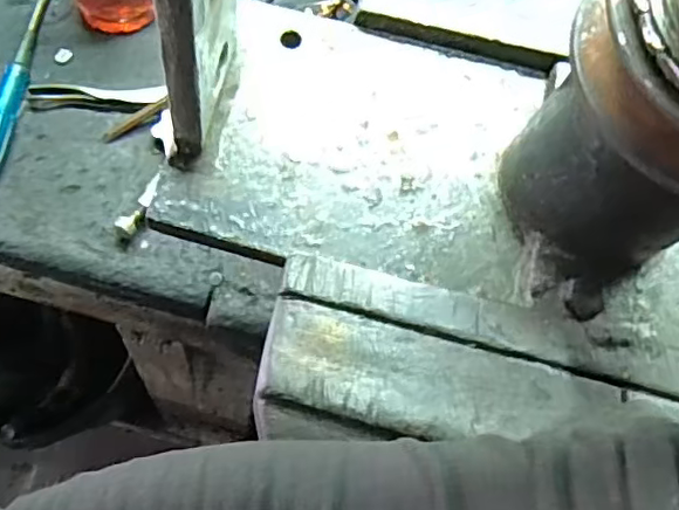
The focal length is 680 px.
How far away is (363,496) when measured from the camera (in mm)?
166

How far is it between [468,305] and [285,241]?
0.067 meters

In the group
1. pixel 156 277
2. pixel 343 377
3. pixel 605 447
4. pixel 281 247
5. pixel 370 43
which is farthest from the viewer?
pixel 156 277

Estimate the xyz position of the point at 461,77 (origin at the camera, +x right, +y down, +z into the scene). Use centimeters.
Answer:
(4.8, -7.2, 27.9)

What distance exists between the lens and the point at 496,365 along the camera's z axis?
22.8 centimetres

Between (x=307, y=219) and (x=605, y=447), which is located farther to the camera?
(x=307, y=219)

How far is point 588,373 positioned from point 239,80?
16.2 cm

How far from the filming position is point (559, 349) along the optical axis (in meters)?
0.231

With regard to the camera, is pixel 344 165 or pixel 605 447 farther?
pixel 344 165

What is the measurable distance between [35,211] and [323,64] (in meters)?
0.338

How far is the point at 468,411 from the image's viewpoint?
223mm

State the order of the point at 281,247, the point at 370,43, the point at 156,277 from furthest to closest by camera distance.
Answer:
the point at 156,277 > the point at 370,43 > the point at 281,247

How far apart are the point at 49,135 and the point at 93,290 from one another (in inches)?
5.36

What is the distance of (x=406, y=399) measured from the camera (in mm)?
222

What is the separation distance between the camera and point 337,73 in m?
0.271

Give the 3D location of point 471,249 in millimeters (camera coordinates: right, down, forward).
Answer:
(47, -2, 256)

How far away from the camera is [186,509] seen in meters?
0.175

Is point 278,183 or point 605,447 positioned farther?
point 278,183

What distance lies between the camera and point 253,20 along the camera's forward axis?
10.81 inches

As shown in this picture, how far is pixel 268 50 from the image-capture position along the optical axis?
0.885 feet

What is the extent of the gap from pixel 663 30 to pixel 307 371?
135 millimetres

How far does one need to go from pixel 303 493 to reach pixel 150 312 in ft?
1.318

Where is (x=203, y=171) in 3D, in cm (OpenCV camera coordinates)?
(-5.2, -3.2, 25.0)
